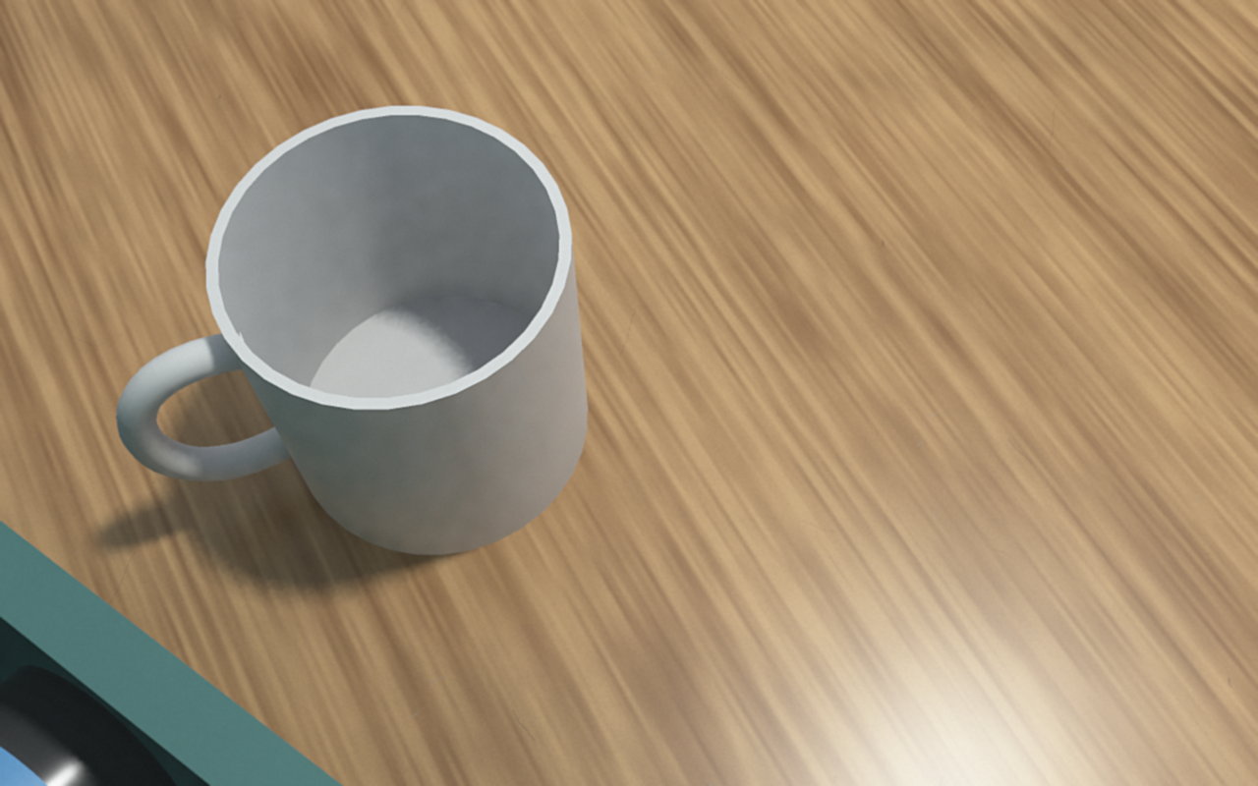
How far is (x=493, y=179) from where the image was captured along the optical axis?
1.189 ft

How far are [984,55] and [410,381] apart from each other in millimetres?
239

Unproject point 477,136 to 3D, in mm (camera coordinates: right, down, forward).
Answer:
(-40, -68, 349)

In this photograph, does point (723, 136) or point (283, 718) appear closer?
point (283, 718)

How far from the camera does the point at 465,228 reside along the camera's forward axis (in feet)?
1.285

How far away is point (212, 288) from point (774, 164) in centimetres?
20.9

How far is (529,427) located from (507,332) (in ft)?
0.262

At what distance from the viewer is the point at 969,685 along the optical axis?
14.50 inches

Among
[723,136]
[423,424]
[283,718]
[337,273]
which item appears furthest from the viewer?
[723,136]

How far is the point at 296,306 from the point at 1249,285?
0.303 metres

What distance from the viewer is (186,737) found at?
19.5cm

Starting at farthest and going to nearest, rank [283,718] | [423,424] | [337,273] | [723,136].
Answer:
[723,136], [337,273], [283,718], [423,424]

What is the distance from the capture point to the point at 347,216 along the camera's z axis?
0.378m

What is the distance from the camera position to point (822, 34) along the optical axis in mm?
483

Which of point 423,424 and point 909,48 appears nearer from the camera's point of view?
point 423,424

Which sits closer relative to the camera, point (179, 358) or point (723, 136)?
point (179, 358)

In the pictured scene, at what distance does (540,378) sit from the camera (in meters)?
0.333

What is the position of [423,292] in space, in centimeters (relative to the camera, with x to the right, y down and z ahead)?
(-6.6, -3.2, 42.4)

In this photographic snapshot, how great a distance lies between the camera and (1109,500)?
39.4cm

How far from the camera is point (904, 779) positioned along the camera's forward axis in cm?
35.6

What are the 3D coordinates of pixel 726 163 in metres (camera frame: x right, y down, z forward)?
(0.034, -0.079, 0.456)

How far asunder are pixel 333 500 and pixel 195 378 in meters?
0.060

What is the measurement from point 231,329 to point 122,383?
0.394 feet
